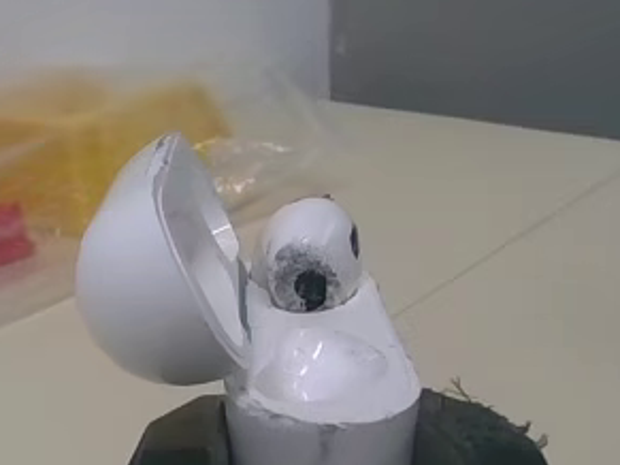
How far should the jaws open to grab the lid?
Approximately 0.6 in
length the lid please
Approximately 1.0 in
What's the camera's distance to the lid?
Approximately 3.1 in
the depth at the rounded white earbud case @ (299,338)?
Approximately 3.2 in
